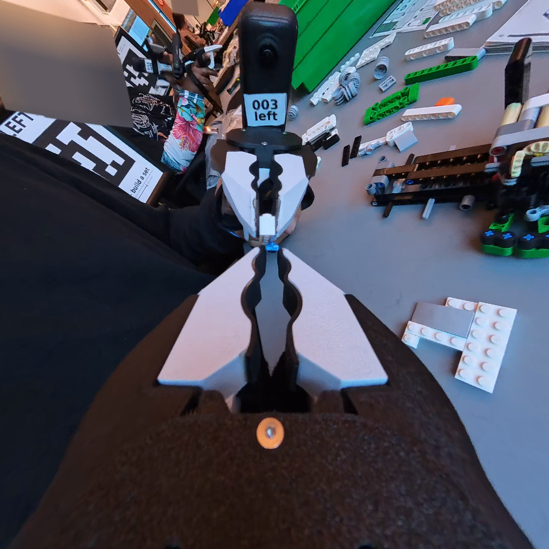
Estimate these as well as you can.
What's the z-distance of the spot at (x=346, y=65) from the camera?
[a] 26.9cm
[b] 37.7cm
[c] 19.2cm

b

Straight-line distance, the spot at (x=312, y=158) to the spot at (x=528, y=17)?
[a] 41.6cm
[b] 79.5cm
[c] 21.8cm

c

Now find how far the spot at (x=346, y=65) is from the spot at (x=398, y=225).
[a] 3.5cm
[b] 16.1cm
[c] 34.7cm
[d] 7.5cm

c

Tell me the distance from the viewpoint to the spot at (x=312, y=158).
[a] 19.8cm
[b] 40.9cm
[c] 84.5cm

a

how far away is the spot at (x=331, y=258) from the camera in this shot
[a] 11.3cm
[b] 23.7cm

b

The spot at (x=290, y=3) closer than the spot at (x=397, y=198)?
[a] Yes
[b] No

b

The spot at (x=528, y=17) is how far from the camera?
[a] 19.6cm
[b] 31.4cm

a

